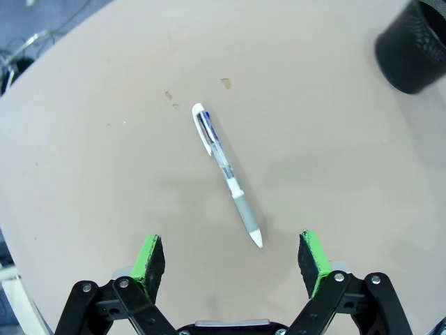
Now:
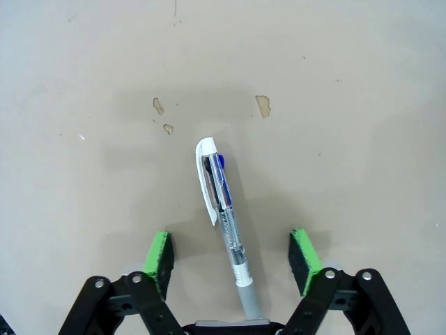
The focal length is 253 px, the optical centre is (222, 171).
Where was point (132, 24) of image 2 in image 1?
[148, 55]
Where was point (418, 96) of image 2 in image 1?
[326, 56]
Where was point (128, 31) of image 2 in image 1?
[146, 59]
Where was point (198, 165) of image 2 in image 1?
[195, 120]
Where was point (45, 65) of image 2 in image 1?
[95, 85]
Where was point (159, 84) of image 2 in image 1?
[168, 83]
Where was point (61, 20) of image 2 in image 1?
[103, 59]
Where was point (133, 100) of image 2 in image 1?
[153, 94]
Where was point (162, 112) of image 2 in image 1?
[170, 98]
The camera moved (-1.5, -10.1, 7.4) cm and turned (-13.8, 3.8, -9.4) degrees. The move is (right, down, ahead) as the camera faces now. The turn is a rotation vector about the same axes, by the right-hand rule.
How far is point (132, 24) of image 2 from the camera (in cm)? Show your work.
In image 1: (148, 55)
Lens distortion: too large to triangulate
Depth ~ 12.4 cm
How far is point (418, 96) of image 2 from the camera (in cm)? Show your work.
In image 1: (326, 56)
Lens distortion: too large to triangulate
Depth ~ 12.4 cm
